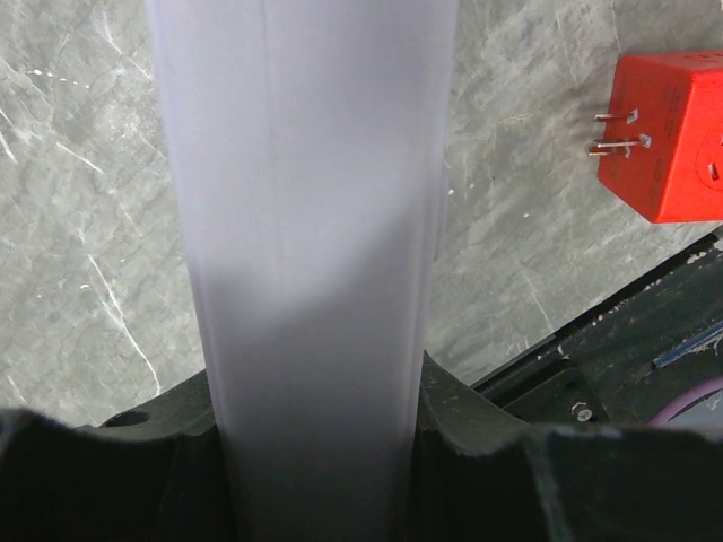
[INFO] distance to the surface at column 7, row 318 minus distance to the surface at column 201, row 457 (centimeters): 16.9
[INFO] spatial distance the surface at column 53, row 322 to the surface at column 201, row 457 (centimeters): 21.8
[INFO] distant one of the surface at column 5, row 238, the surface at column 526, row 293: surface at column 526, row 293
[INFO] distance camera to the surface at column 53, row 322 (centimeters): 24.1
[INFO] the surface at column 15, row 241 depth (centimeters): 21.9
